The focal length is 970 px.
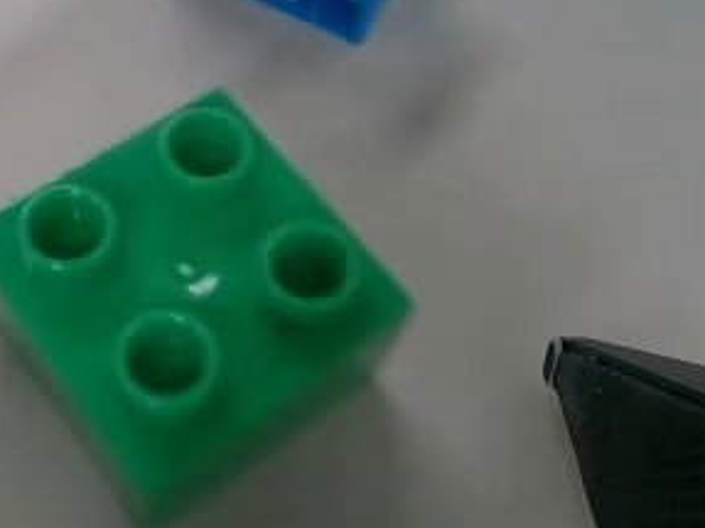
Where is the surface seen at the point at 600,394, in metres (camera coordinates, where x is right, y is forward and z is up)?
(0.023, 0.098, -0.012)

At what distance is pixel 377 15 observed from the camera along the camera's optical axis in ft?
0.47

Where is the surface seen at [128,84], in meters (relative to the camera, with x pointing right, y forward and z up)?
(-0.030, 0.130, 0.025)

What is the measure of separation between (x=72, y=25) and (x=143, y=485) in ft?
0.25

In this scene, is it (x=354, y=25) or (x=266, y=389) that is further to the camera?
(x=354, y=25)

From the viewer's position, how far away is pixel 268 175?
0.10m

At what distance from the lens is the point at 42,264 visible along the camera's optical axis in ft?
0.29

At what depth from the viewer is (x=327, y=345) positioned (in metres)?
0.09

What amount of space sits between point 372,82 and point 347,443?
0.170ft

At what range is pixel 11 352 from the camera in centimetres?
10.9

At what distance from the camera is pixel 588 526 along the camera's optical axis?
111mm

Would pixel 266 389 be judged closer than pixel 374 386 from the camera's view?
Yes

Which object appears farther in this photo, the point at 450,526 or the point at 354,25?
the point at 354,25

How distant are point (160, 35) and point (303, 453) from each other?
6.3 cm

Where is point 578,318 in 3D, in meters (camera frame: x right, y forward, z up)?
(0.027, 0.123, -0.007)

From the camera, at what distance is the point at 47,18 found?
0.436 ft

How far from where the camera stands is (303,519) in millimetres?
107

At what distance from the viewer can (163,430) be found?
0.09 metres

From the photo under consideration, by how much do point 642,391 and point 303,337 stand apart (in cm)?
3.0
